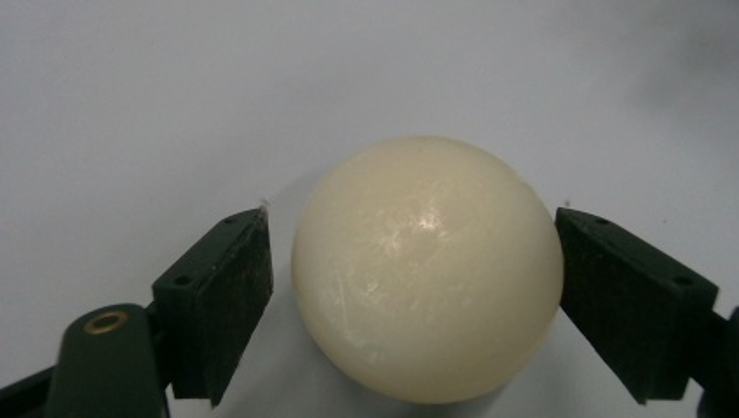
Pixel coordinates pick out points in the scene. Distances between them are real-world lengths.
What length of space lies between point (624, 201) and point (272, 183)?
126 millimetres

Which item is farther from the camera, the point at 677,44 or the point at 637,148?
the point at 677,44

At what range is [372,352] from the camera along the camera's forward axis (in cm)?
8.1

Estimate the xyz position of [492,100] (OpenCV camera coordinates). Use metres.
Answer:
(0.050, -0.044, 0.153)

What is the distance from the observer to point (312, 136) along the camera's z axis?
142 mm

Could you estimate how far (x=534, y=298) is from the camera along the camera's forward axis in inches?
3.40

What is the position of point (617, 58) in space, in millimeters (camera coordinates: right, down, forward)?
(110, -67, 167)

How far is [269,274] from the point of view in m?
0.09

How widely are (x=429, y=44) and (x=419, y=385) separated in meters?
0.14

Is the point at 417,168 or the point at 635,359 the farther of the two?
the point at 417,168

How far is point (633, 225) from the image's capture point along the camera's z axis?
131 mm

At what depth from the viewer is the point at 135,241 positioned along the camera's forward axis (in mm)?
122

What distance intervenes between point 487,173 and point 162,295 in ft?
0.26

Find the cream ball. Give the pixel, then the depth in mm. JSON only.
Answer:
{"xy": [427, 269], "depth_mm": 85}

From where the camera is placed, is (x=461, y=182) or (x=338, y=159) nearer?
(x=461, y=182)

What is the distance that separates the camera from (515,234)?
9.0cm

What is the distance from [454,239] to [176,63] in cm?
13.9

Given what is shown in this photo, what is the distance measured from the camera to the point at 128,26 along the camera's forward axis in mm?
166
